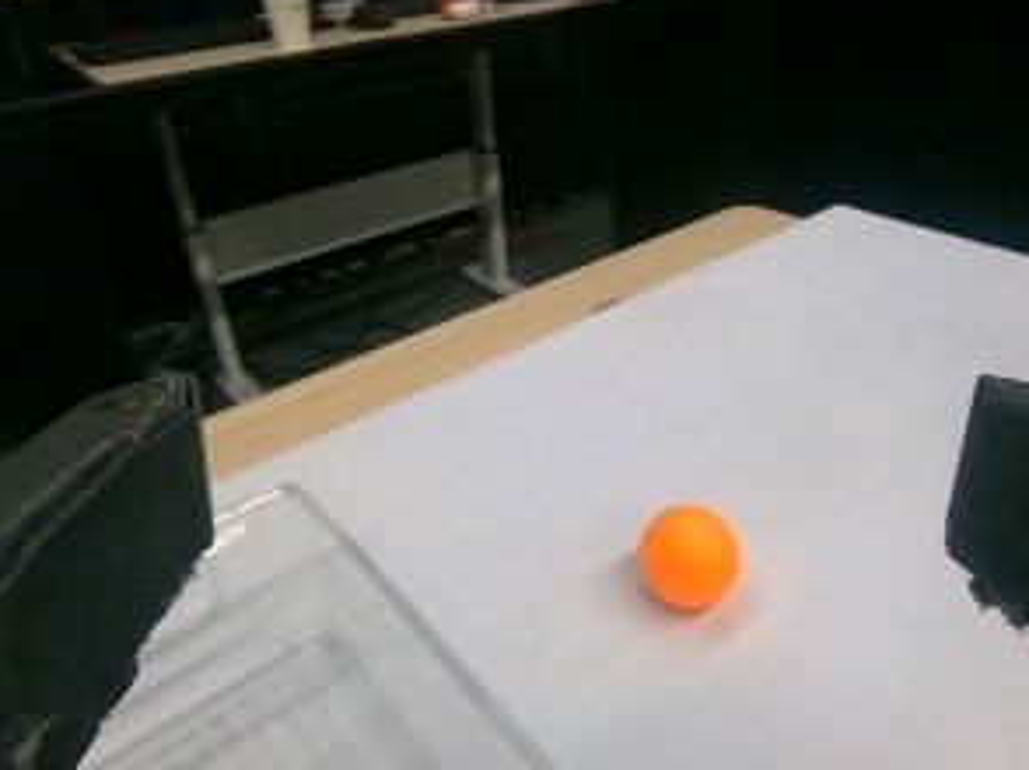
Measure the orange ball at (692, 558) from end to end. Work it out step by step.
Real size: about 3.8 cm
Edge pixels: (646, 536), (734, 579)
Size in pixels = sqrt((734 - 646)^2 + (579 - 536)^2) = 98 px
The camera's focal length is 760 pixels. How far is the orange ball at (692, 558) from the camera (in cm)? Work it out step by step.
Distance from the camera = focal length * real size / size in pixels = 760 * 3.8 / 98 = 29.5 cm
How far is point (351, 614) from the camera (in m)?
0.282
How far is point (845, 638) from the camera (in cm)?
29.7
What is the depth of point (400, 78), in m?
1.832
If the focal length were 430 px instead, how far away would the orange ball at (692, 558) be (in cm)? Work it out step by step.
Distance from the camera = focal length * real size / size in pixels = 430 * 3.8 / 98 = 16.7 cm
